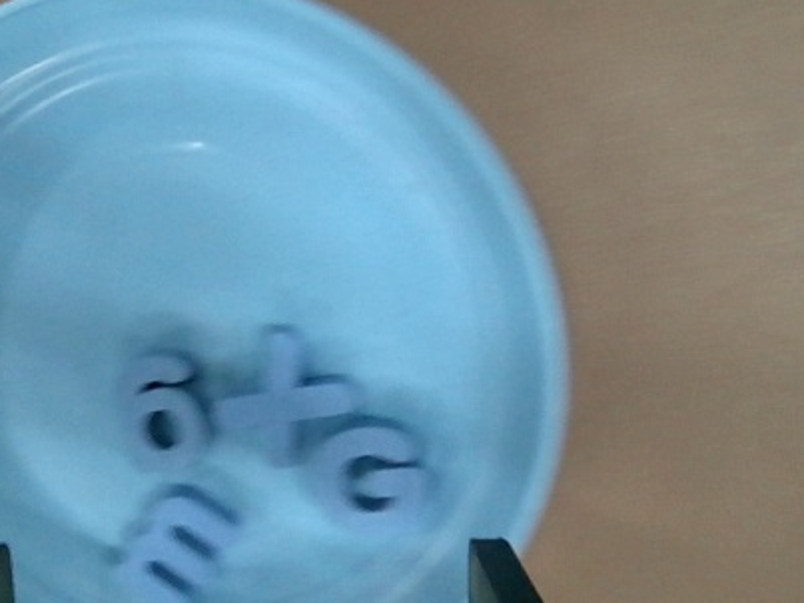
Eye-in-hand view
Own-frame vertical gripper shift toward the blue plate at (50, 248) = up
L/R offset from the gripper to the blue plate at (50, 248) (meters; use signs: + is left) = 0.058
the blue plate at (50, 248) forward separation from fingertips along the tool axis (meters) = 0.066
